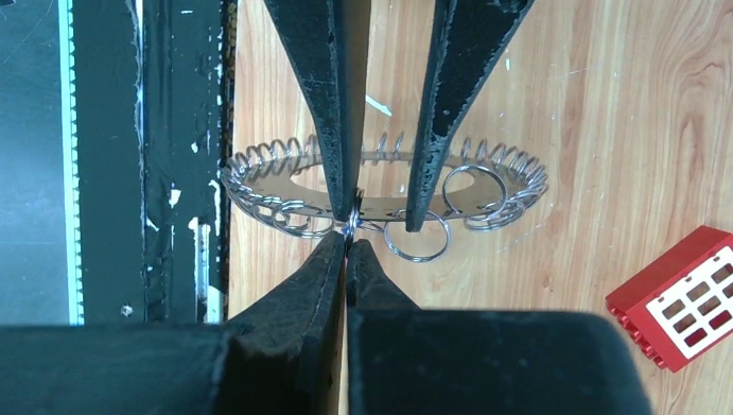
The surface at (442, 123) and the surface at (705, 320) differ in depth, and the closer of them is the surface at (442, 123).
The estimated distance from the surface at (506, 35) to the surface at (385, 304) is 5.8 cm.
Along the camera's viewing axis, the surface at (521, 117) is 35.2 cm out.
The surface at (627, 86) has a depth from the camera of 34.6 cm.
